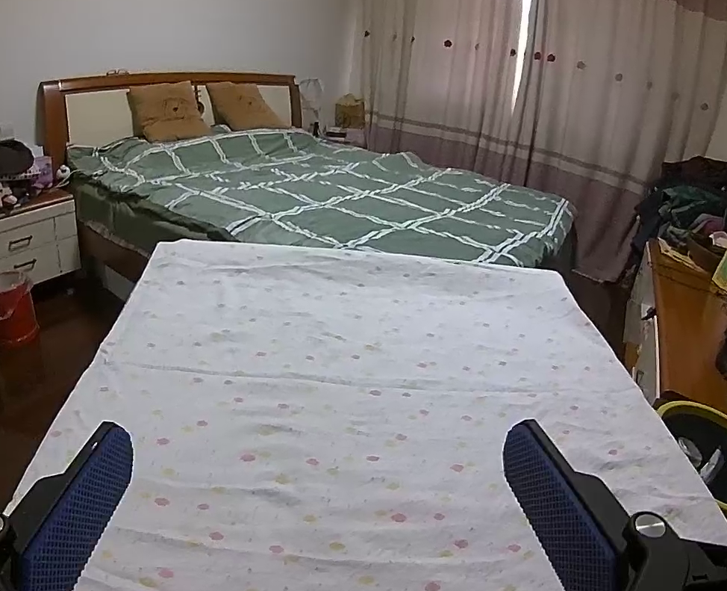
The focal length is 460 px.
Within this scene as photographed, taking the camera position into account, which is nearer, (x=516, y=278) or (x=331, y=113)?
(x=516, y=278)

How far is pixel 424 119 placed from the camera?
11.096ft

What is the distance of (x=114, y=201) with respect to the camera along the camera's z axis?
64.08 inches

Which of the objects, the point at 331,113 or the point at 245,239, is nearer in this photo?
the point at 245,239

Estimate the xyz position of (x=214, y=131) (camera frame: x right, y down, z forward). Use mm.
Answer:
(-843, -958, 2441)

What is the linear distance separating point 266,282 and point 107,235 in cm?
142.9

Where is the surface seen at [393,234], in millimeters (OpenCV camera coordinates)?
(94, -188, 1405)

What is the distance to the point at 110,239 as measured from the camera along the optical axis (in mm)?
1675

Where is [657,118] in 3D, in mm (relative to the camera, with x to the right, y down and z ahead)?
(2033, -1185, 2483)

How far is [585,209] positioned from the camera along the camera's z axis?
2.926 metres

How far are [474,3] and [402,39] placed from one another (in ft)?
2.194

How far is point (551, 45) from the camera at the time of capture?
2.715m

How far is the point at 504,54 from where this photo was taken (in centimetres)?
291.2

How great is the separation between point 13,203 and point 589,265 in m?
3.423

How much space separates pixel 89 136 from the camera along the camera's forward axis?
1.956m

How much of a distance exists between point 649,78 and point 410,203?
2.194 m

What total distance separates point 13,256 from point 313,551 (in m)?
1.951

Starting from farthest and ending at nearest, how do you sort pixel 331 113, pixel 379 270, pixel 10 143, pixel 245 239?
pixel 331 113, pixel 10 143, pixel 245 239, pixel 379 270

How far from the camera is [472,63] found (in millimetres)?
3062

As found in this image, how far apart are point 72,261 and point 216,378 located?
6.080ft

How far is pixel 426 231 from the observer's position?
57.21 inches

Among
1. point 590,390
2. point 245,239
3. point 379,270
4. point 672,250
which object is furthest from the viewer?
point 672,250

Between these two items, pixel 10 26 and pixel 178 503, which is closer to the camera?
pixel 178 503
